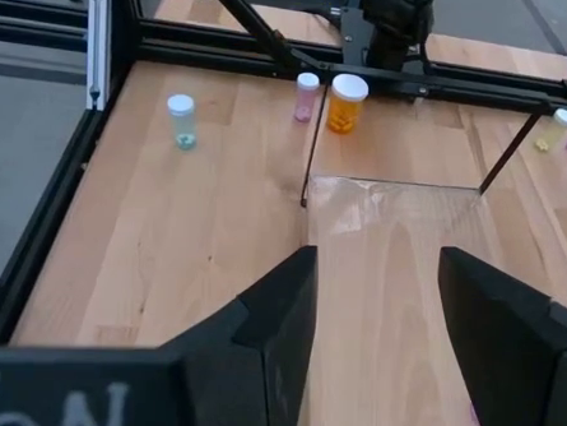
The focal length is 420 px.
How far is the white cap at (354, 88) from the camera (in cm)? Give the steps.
Real size ≈ 4.4 cm
Endpoints: (333, 82), (367, 93)
Size in the image = √((367 − 333)² + (93 − 82)²) = 36 px
Depth = focal length × real size / size in the image = 420 × 4.4 / 36 = 51.3 cm
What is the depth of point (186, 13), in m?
0.658
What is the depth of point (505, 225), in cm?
51.1
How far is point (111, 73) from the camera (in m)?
0.520
